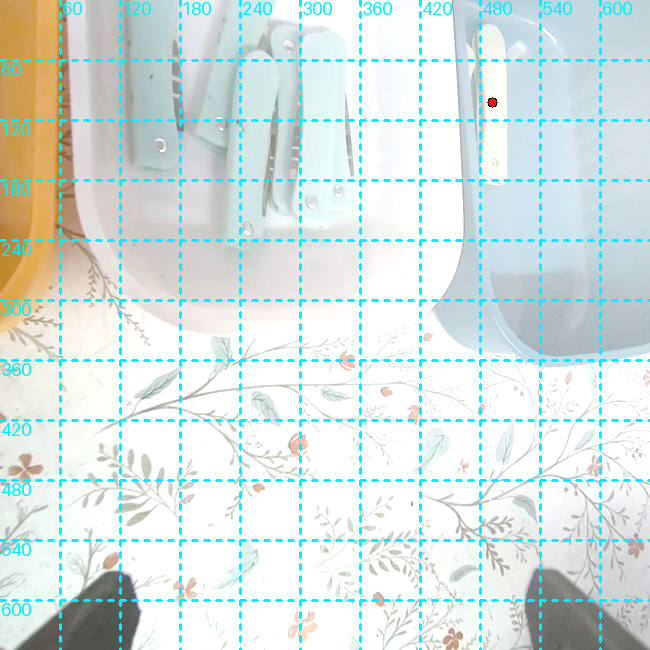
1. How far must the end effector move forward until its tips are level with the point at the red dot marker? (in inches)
10.2 inches
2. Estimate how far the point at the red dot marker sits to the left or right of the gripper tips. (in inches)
Right: 3.9 inches
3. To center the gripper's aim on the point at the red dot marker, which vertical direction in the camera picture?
Up
